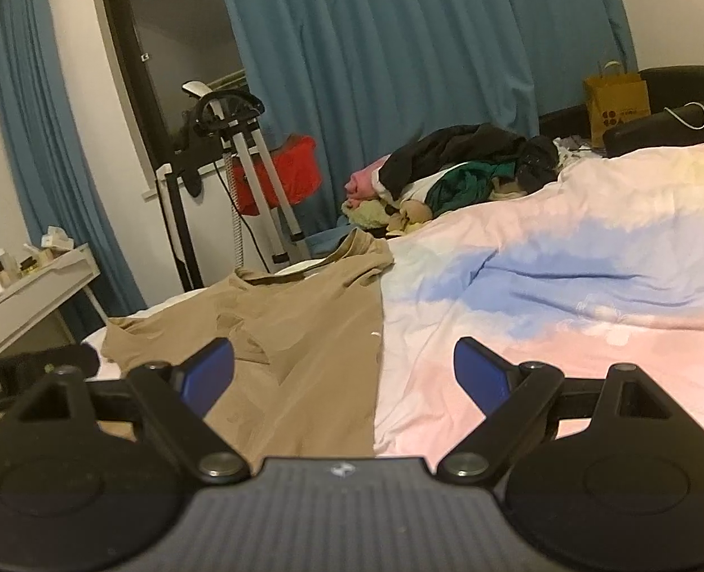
How much farther from the camera is the surface at x=129, y=132 than the surface at x=554, y=241?
a. 2.0 ft
b. 3.7 ft
c. 1.1 ft
d. 6.8 ft

b.

I want to know how far the surface at x=403, y=100 is from the camera.
a. 7.4 ft
b. 5.2 ft
c. 2.5 ft
d. 3.6 ft

b.

Depth reading at the surface at x=515, y=126?
a. 10.0 ft
b. 5.2 ft
c. 2.7 ft

b.

Is the separation between the surface at x=162, y=294 and the camera under 10 ft?
a. Yes
b. No

a.

Estimate depth: the surface at x=108, y=98.
a. 5.3 ft
b. 2.8 ft

a.

Estimate the camera's range to the surface at x=574, y=316.
a. 0.7 ft
b. 0.4 ft
c. 2.6 ft
d. 1.3 ft

d.

